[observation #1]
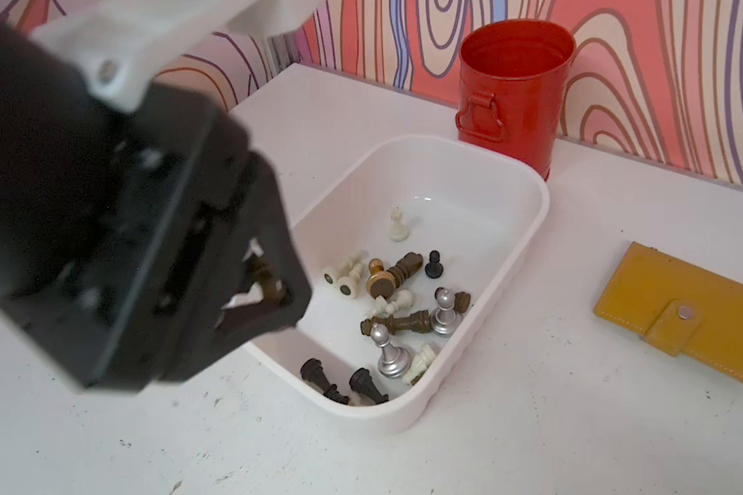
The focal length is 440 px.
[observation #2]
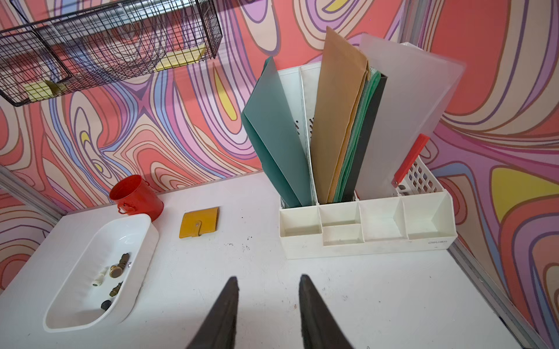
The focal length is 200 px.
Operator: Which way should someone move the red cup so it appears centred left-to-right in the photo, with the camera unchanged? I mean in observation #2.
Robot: right
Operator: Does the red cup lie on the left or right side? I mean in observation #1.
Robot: right
